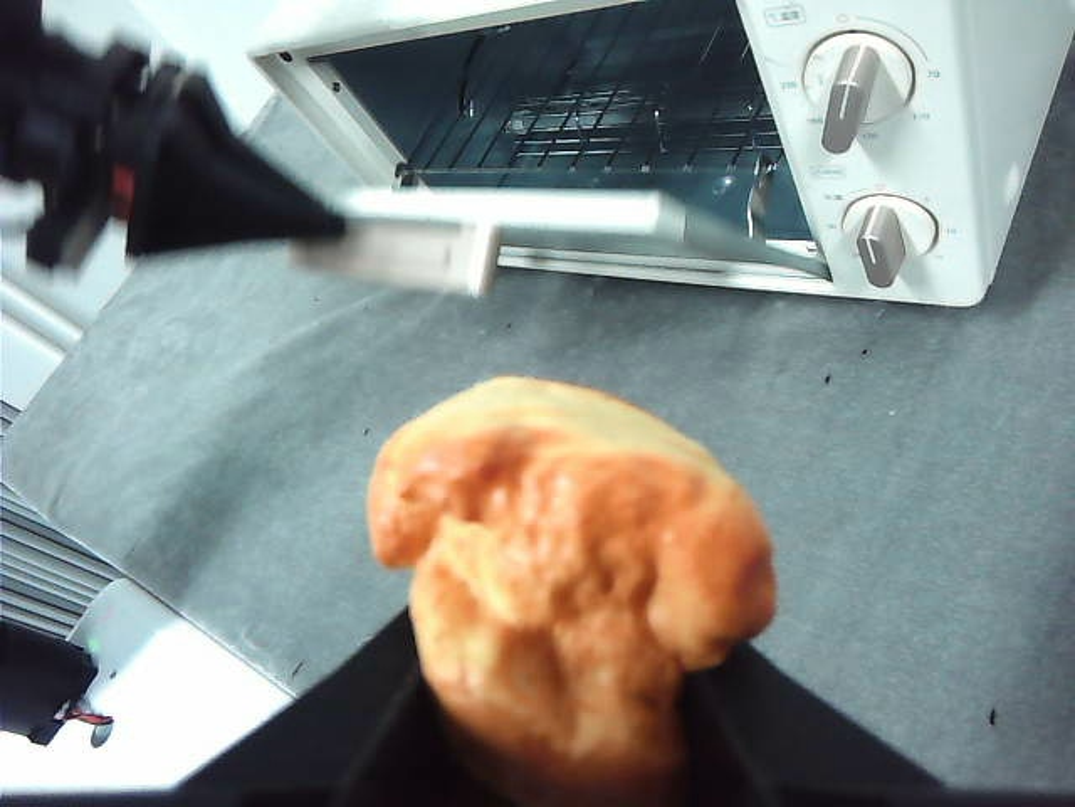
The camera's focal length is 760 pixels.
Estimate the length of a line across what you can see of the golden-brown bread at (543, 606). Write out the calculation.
Real span ~ 4.2 cm
Endpoints: (418, 658), (760, 517)
Span in pixels = sqrt((760 - 418)**2 + (658 - 517)**2) = 370 px
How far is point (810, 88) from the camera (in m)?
0.270
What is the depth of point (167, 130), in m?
0.307
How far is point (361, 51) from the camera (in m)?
0.433
